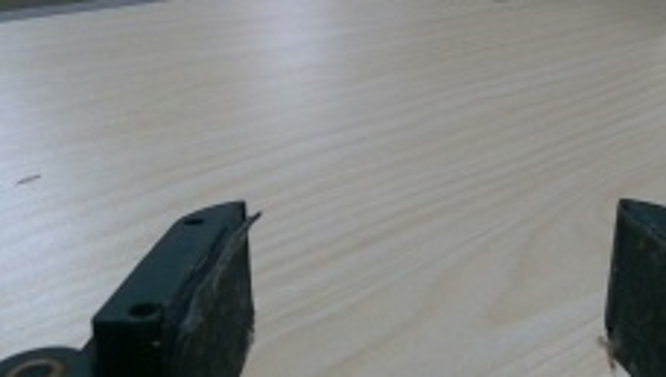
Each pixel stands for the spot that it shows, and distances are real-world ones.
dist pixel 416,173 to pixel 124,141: 5 inches
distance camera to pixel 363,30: 16 inches
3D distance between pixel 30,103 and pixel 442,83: 8 inches
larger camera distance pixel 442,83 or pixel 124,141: pixel 442,83
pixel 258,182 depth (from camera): 10 inches
